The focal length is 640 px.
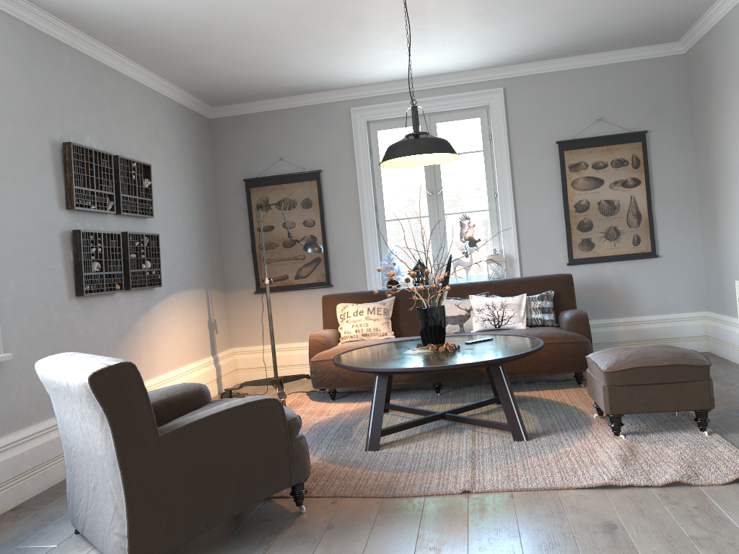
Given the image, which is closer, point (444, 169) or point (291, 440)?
point (291, 440)

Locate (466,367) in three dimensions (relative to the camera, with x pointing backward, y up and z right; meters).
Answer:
(-3.37, -0.50, 0.51)

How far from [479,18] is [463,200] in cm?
185

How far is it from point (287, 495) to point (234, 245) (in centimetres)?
374

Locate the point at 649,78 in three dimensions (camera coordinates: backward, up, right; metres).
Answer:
(-5.72, 1.73, 2.50)

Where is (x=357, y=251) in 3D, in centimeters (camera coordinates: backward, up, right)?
(-618, 21, -11)

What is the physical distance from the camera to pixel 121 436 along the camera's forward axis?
88.7 inches

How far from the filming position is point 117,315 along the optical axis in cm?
442

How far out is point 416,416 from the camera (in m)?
4.28

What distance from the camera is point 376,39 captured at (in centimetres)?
482

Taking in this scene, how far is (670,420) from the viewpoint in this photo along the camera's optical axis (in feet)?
11.8

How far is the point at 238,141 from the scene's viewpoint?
6334 millimetres

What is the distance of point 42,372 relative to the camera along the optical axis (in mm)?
2662

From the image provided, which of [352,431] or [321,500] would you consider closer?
[321,500]

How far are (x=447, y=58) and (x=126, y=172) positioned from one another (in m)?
2.77

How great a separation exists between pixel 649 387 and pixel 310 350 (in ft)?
8.54

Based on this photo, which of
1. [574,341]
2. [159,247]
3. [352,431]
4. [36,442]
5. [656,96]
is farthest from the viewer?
[656,96]

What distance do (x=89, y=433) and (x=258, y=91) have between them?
4.17 meters

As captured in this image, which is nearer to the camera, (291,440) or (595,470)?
(291,440)

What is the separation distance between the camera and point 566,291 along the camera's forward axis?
5.28 metres

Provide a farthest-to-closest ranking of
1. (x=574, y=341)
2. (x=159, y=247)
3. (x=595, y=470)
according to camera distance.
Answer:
(x=159, y=247) > (x=574, y=341) > (x=595, y=470)

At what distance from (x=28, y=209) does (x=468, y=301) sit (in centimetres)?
321

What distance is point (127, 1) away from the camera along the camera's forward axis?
379 cm
